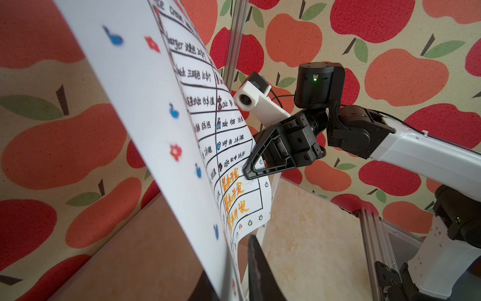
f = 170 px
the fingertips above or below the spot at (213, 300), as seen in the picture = above
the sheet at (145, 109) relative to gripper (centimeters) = 2.6 left, 7.5 up and 1.5 back
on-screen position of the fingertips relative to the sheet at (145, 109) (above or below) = below
